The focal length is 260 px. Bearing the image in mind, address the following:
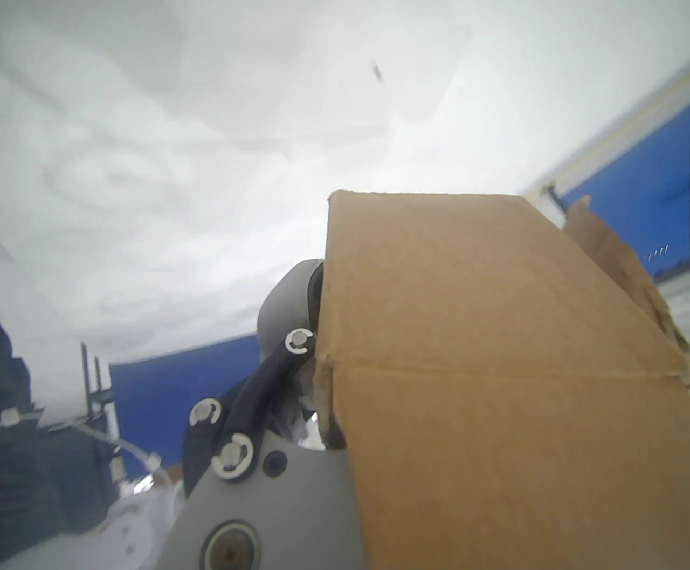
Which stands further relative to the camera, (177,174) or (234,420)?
(177,174)

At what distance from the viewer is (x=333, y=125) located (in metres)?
0.17

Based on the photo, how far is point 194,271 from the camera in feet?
0.88

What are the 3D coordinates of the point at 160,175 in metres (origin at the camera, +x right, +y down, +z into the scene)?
(-0.109, -0.069, 0.157)

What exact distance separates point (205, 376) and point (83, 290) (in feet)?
1.12

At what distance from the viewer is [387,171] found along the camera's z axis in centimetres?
24.3

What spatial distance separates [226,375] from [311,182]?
472 millimetres

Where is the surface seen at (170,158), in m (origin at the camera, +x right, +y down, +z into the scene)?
(-0.099, -0.076, 0.150)

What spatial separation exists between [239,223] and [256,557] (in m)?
0.22

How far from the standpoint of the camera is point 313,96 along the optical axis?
0.493 feet

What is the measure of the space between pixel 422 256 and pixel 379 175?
0.601 feet

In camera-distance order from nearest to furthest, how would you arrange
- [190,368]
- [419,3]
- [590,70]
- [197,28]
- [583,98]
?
[197,28]
[419,3]
[590,70]
[583,98]
[190,368]

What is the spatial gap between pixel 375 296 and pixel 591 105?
388mm

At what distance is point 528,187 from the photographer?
1.338ft

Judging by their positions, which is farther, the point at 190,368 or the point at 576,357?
the point at 190,368

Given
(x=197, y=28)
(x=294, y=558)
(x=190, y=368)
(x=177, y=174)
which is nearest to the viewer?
(x=294, y=558)

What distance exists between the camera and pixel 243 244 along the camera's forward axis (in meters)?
0.26

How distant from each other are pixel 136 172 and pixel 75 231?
0.225 ft

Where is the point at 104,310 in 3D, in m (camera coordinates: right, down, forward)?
(-0.248, 0.028, 0.267)

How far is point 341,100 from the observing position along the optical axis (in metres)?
0.16

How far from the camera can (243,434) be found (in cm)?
6.3

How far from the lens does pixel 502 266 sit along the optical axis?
85 millimetres

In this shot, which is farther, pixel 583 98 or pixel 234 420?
pixel 583 98
